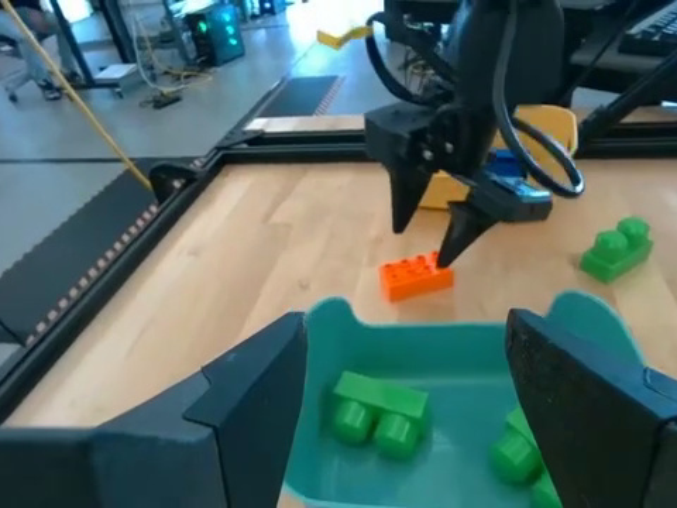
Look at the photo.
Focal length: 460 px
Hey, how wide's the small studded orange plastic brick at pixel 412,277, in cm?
About 3.4 centimeters
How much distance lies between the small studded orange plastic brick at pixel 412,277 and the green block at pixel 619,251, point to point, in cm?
About 18.5 centimeters
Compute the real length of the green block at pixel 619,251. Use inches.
About 2.5 inches
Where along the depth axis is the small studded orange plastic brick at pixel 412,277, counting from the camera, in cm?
About 41.9 centimeters
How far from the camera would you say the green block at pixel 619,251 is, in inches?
About 15.9 inches
